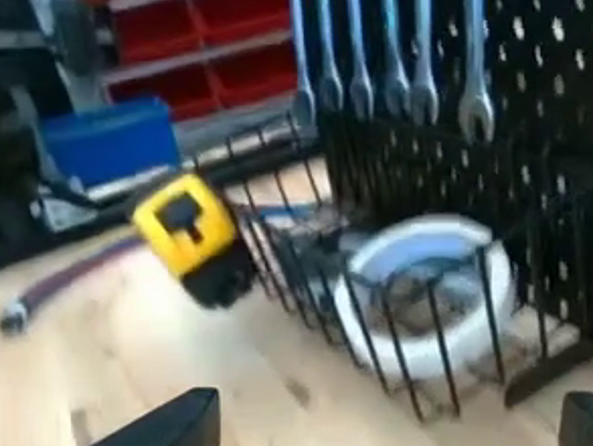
Told to pick the object farther left in the photo, which should the robot choose: the white tape roll at column 432, row 238 or the tape measure at column 183, row 221?
The tape measure

Knock the white tape roll at column 432, row 238 into the tape measure at column 183, row 221: which way does the tape measure at column 183, row 221 go on camera, right or left?
Left

